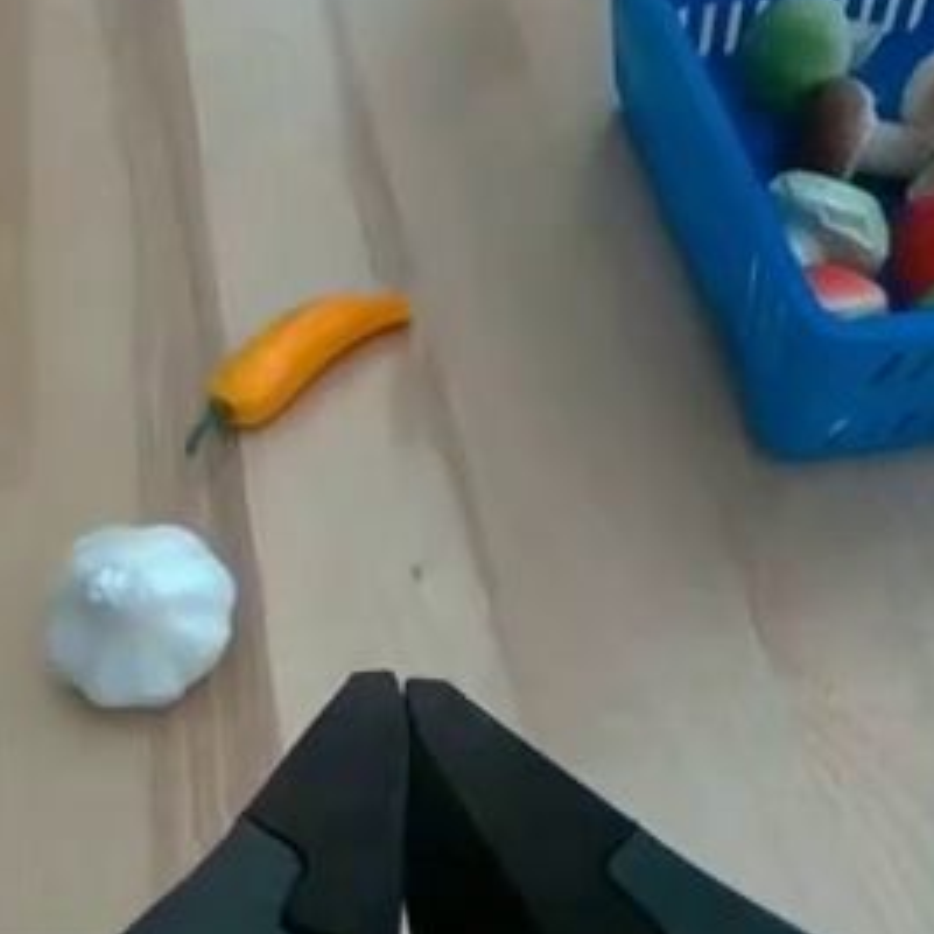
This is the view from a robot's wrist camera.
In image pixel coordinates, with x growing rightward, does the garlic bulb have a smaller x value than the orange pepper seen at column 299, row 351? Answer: Yes
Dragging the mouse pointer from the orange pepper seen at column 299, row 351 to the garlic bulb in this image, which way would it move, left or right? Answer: Left
